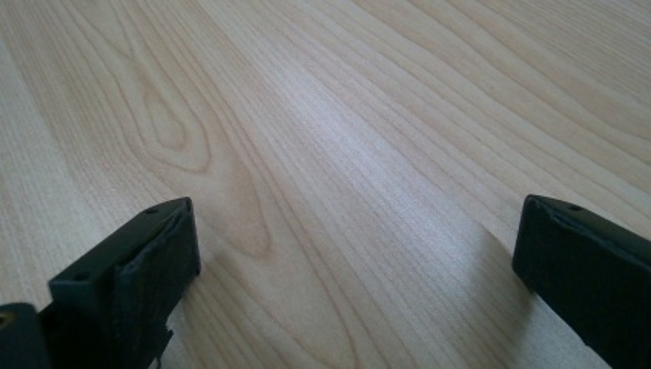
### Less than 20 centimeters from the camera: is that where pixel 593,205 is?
yep

